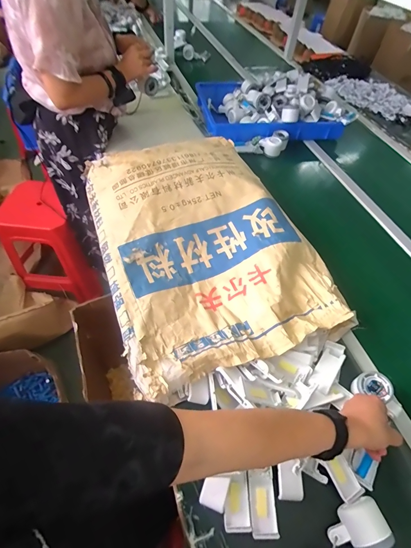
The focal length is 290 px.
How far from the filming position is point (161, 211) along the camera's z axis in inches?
29.10

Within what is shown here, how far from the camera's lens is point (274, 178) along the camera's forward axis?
3.936 feet

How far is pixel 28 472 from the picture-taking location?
0.693ft

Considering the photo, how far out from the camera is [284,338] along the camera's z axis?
553 millimetres

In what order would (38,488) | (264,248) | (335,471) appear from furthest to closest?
(264,248) → (335,471) → (38,488)

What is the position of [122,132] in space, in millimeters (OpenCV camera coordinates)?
(-329, -559, 1156)

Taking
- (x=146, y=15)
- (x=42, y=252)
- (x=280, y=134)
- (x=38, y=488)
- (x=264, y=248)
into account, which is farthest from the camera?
(x=146, y=15)

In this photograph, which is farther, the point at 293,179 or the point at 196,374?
the point at 293,179

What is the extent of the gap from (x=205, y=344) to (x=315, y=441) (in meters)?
0.247

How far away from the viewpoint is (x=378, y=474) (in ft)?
1.638

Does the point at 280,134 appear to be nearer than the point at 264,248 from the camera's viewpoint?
No

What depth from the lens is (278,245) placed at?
2.169 ft

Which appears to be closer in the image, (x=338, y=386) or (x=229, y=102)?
(x=338, y=386)

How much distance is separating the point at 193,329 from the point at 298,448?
28.4cm

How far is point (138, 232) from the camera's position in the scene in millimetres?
709

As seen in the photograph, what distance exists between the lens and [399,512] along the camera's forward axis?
1.530ft

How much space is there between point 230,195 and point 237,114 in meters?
0.630

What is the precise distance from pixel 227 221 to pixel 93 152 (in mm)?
651

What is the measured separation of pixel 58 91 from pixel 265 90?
809 millimetres

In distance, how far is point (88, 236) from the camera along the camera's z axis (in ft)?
4.568

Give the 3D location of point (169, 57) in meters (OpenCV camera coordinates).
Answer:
(-0.203, -1.226, 1.661)

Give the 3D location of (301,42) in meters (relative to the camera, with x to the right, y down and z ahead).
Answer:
(0.609, -1.467, 1.857)

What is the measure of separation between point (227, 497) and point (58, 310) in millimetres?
1168
